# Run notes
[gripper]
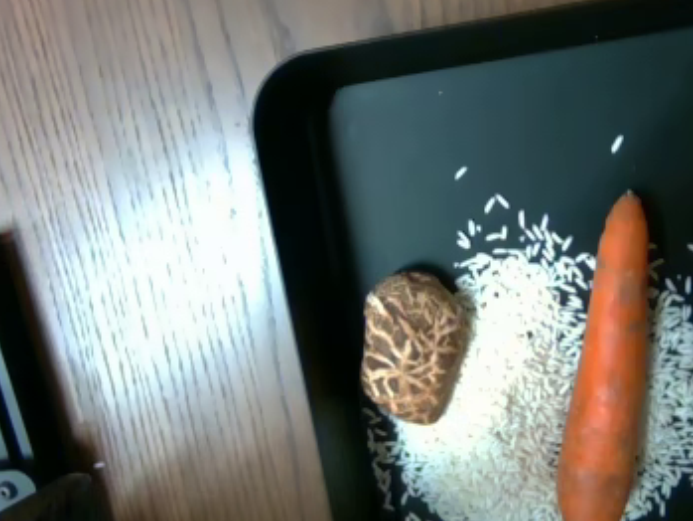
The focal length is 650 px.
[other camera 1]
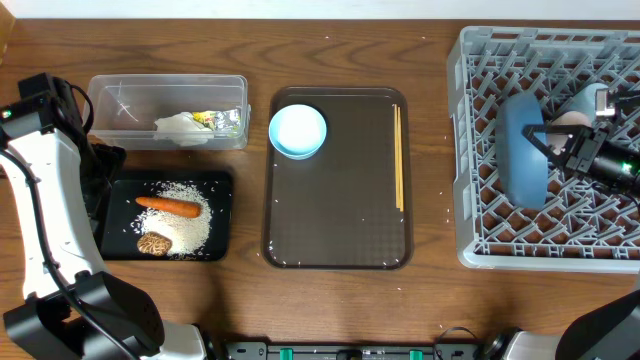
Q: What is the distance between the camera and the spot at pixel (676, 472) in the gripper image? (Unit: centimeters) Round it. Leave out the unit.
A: 26
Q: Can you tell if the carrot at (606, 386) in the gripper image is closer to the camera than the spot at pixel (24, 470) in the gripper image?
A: Yes.
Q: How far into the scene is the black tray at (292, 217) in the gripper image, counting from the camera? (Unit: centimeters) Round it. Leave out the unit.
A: 25
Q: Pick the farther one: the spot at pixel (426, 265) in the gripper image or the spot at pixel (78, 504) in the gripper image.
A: spot at pixel (426, 265) in the gripper image
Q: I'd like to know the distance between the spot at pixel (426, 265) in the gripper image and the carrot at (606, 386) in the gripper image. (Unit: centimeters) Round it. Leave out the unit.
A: 9
